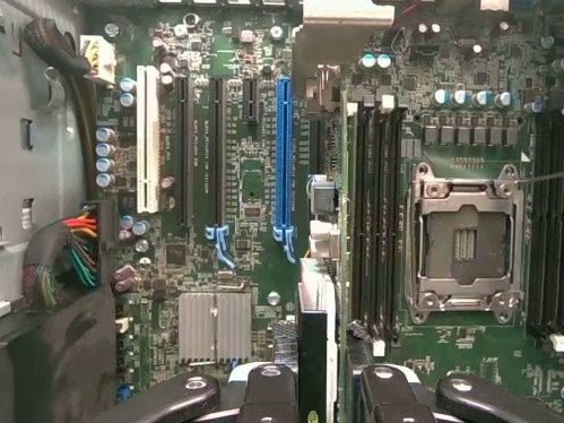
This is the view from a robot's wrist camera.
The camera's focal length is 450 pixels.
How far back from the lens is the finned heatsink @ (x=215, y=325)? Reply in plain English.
Depth: 0.277 m.
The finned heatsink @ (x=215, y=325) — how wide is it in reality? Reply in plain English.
Somewhere near 0.045 m.
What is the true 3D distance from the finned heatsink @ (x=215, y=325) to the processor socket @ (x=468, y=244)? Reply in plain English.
About 0.168 m, straight-line.
